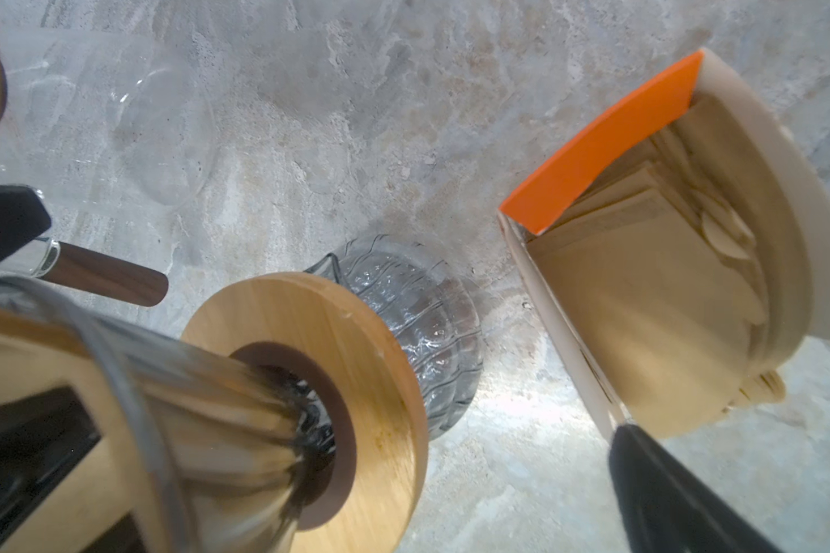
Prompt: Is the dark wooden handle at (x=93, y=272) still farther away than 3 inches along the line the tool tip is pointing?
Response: Yes.

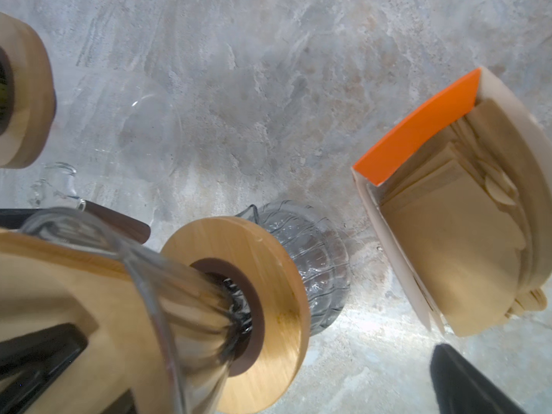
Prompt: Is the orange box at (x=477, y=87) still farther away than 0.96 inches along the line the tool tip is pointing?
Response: Yes.

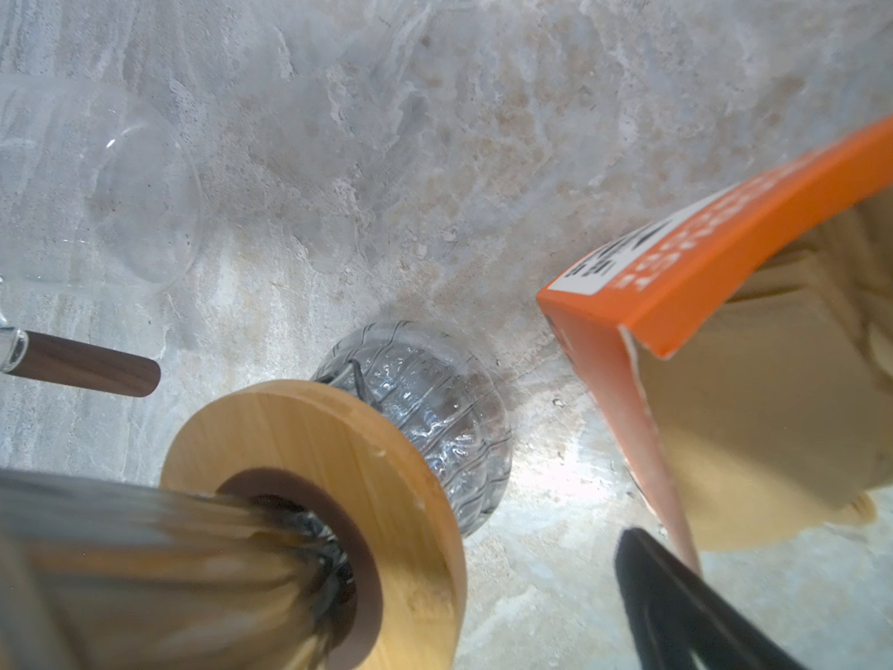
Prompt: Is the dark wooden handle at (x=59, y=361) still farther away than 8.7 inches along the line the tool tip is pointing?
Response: No.

